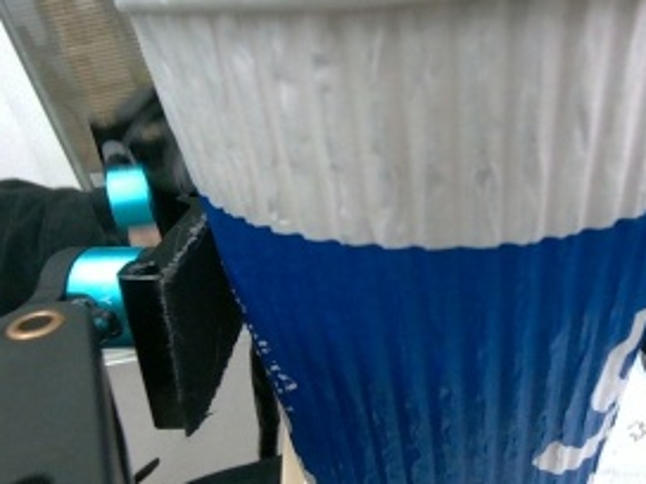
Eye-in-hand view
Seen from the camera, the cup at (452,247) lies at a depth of 54 millimeters.
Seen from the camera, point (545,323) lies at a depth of 59 millimeters.
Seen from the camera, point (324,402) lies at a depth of 74 millimeters.
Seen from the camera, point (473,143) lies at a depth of 48 millimeters.
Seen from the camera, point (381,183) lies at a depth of 52 millimeters.
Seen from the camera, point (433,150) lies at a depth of 49 millimeters.
